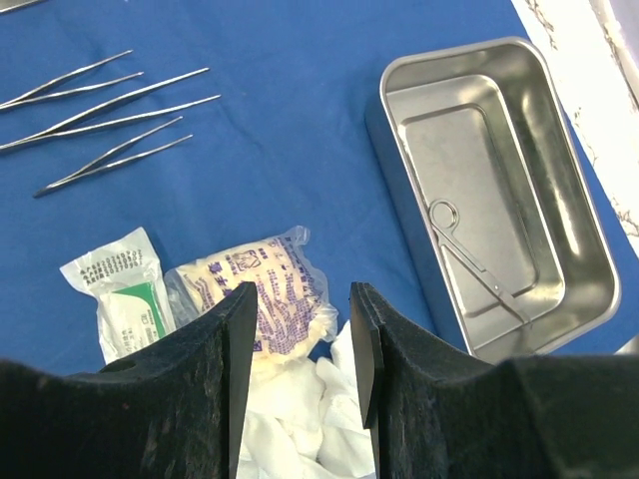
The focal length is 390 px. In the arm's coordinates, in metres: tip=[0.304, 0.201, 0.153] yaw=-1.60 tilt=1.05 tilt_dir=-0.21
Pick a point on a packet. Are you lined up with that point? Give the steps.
Packet: at (118, 273)
Spot straight below the gripper: (254, 293)
Gap right in the picture ≈ -0.084 m
Gap up in the picture ≈ 0.013 m
Picture right, in the arm's axes = (cos(yaw), sin(yaw)) = (cos(-1.60), sin(-1.60)) = (-0.029, -1.000)
Picture up, in the arm's axes = (-sin(yaw), cos(yaw)) = (1.000, -0.029)
Move = gap right × picture right + gap up × picture up = -0.084 × (-0.029, -1.000) + 0.013 × (1.000, -0.029) = (0.015, 0.084) m
Goal = tip + move = (0.304, 0.201) + (0.015, 0.084) = (0.319, 0.285) m
Distance to move = √(0.015² + 0.084²) = 0.085 m
Lined up (within 0.02 m)? 0.085 ≥ 0.02, so no
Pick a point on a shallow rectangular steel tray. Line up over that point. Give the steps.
Shallow rectangular steel tray: at (466, 124)
Spot straight below the gripper: (254, 293)
Gap right in the picture ≈ 0.183 m
Gap up in the picture ≈ 0.145 m
Picture right, in the arm's axes = (cos(yaw), sin(yaw)) = (cos(-1.60), sin(-1.60)) = (-0.029, -1.000)
Picture up, in the arm's axes = (-sin(yaw), cos(yaw)) = (1.000, -0.029)
Move = gap right × picture right + gap up × picture up = 0.183 × (-0.029, -1.000) + 0.145 × (1.000, -0.029) = (0.140, -0.187) m
Goal = tip + move = (0.304, 0.201) + (0.140, -0.187) = (0.444, 0.014) m
Distance to move = √(0.140² + (-0.187)²) = 0.234 m
Lined up before moving (within 0.02 m)? 0.234 ≥ 0.02, so no
